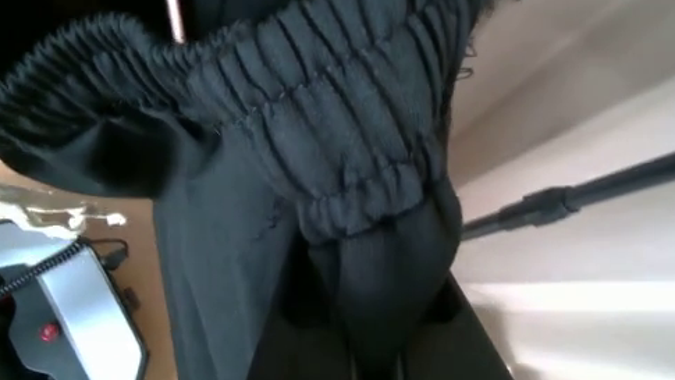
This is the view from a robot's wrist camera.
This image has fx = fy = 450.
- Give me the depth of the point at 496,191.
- 80.5 centimetres
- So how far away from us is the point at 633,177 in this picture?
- 32.2 centimetres
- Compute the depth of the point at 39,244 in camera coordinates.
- 80.8 centimetres
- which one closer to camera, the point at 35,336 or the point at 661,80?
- the point at 661,80
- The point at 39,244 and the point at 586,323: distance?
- 101.0 centimetres
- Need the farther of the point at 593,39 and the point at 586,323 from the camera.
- the point at 586,323
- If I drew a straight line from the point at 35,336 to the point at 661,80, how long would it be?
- 99.3 centimetres
